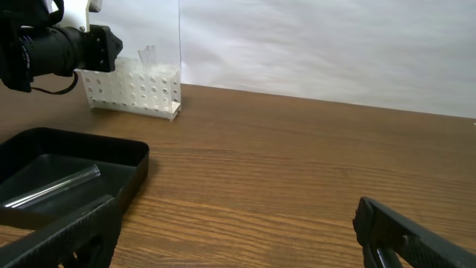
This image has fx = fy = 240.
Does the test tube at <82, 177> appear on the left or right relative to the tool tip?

left

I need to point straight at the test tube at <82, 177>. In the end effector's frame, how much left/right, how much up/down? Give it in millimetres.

left by 217 mm and down by 134 mm

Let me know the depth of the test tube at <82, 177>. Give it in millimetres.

approximately 334 mm

